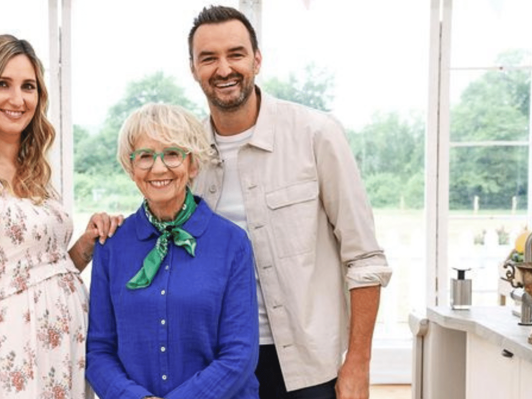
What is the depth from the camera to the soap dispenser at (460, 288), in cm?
299.6
